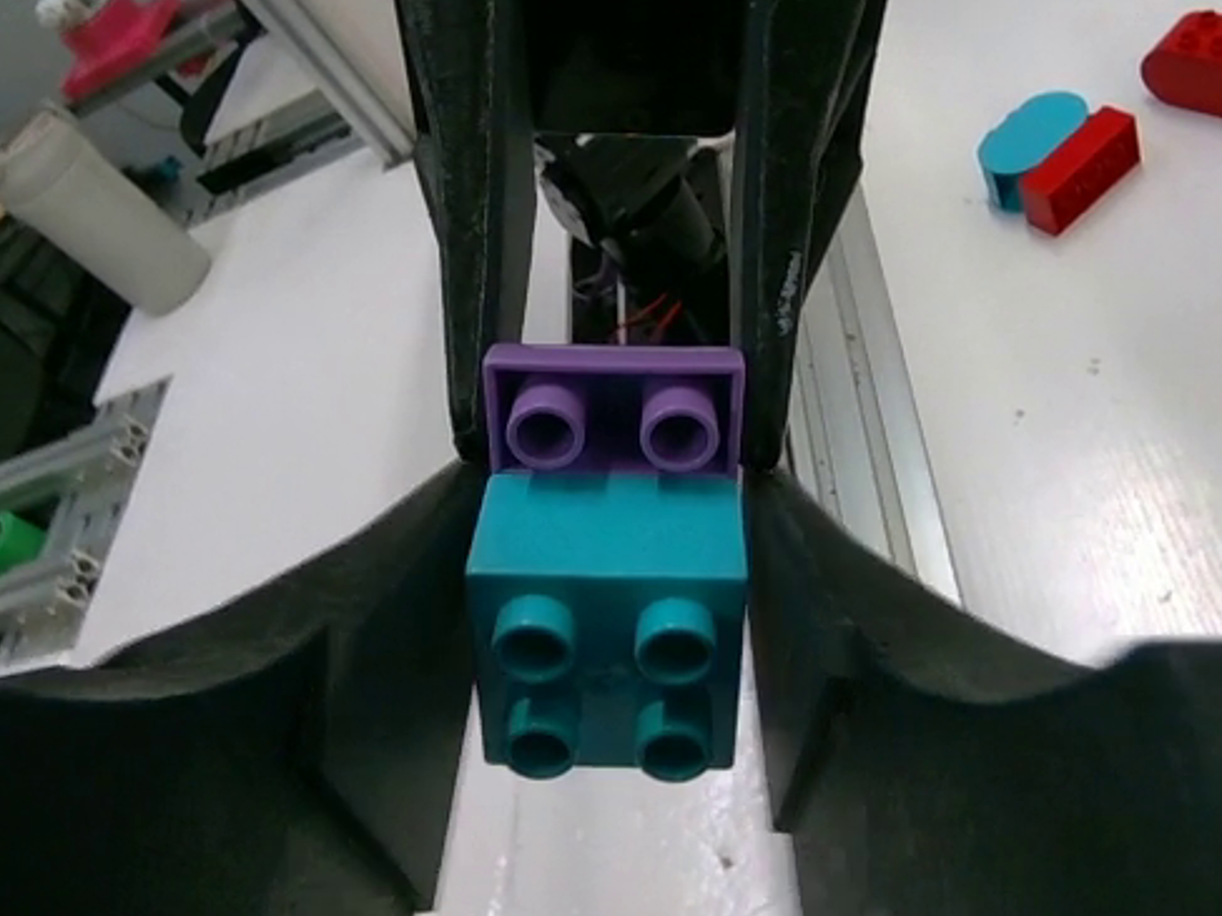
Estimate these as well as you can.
(1) How wide do my fingers need to spread to hold the teal lego at [608, 580]?
A) 3.1 centimeters
B) 1.5 centimeters
Solution: A
